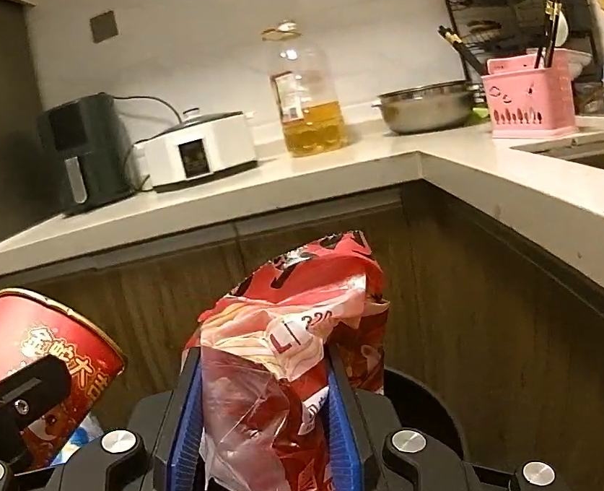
additional distance the point at (362, 64) beyond the point at (19, 379)	106.7 cm.
the point at (514, 73) observed depth	60.2 cm.
measured depth of the point at (273, 164)	100.0 cm.
camera depth of the point at (520, 390)	47.2 cm.
